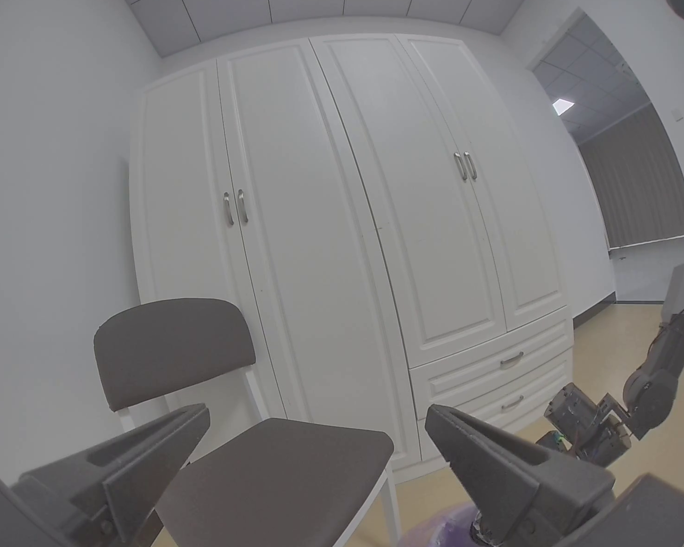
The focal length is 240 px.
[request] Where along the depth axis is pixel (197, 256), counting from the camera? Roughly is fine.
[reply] ~659 mm.
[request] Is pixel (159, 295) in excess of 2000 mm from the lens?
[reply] No.
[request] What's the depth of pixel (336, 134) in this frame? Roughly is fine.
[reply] ~749 mm.
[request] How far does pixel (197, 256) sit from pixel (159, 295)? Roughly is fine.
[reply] ~182 mm.
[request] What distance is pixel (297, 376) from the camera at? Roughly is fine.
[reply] ~663 mm.
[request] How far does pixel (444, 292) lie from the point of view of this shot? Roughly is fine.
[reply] ~741 mm.
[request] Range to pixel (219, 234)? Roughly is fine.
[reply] ~673 mm.
